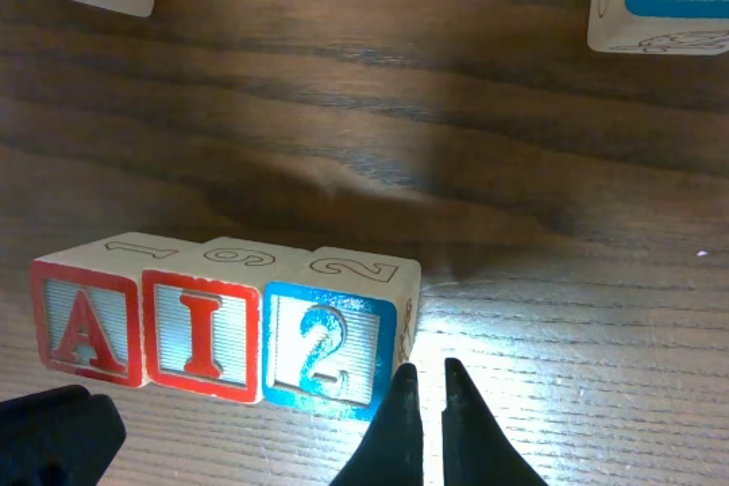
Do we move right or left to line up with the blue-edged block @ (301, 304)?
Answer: I'd say left.
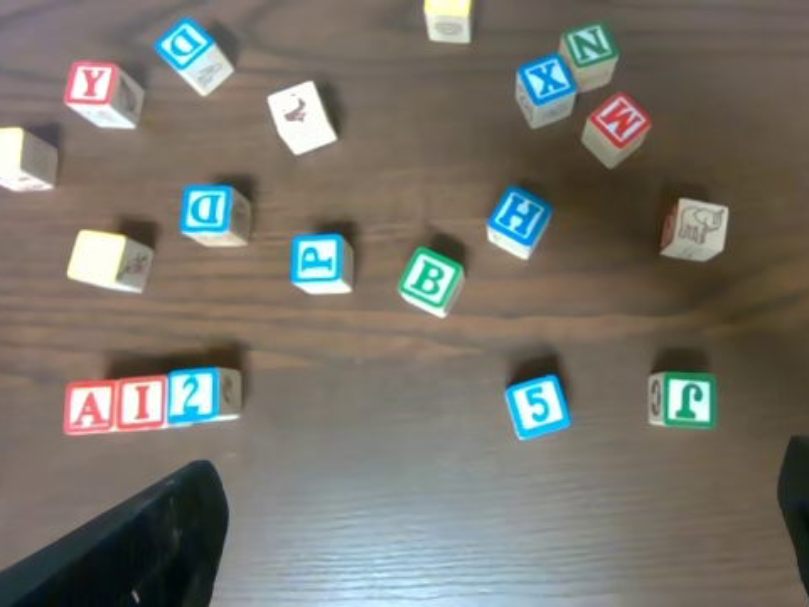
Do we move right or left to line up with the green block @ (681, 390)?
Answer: I'd say right.
